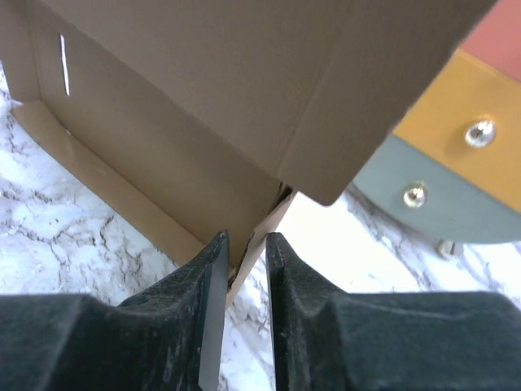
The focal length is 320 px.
Q1. Which side of the image would the slit seen at x=62, y=40 move toward on its way to the box seen at x=196, y=112, the left or the right?
[A] right [B] left
A1. [A] right

Q2. compared to the slit seen at x=62, y=40, is the box seen at x=196, y=112 closer to or farther from the camera?
[A] closer [B] farther
A2. [A] closer

Q3. Image-space vertical direction needed to move the slit seen at x=62, y=40 onto the box seen at x=196, y=112: up or down?
[A] up [B] down
A3. [B] down

